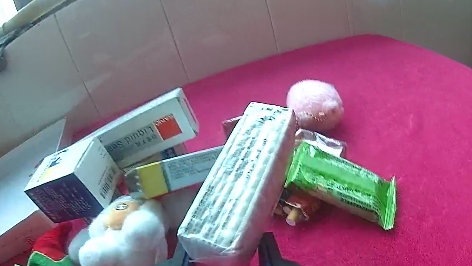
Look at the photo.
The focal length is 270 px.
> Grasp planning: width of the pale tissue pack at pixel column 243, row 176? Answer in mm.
Maybe 29 mm.
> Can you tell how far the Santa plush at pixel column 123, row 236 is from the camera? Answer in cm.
It's about 15.6 cm away.
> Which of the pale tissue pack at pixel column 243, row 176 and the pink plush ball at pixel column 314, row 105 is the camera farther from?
The pink plush ball is more distant.
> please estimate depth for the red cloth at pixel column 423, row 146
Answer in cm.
Approximately 21.1 cm.
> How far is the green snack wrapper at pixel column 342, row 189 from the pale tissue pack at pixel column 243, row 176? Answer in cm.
About 11.2 cm.
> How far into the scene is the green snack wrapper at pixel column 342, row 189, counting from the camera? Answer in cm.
Approximately 17.9 cm.
